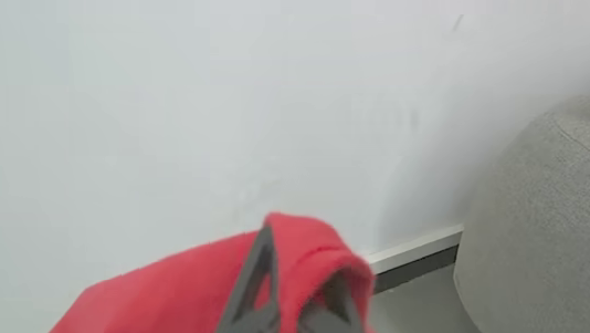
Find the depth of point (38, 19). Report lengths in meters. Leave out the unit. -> 0.350
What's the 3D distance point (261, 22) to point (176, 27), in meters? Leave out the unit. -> 0.068
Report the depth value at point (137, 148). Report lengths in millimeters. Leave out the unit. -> 425
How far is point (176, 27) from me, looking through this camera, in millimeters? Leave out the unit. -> 395
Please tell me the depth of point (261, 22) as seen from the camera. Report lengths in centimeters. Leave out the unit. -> 42.6
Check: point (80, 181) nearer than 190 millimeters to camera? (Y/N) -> N
